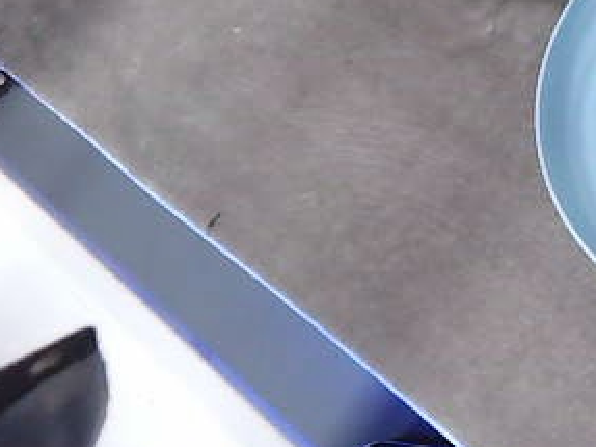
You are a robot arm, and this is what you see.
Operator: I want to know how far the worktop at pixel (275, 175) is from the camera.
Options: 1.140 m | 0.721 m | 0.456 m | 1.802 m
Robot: 0.456 m
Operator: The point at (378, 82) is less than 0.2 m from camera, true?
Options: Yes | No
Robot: No
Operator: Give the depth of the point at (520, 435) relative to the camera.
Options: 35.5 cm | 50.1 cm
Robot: 35.5 cm
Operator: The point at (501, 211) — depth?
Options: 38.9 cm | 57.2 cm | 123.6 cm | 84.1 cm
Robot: 38.9 cm
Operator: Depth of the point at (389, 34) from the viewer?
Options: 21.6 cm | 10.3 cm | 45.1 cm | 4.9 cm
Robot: 45.1 cm
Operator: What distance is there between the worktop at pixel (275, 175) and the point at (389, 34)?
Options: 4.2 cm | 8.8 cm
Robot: 8.8 cm
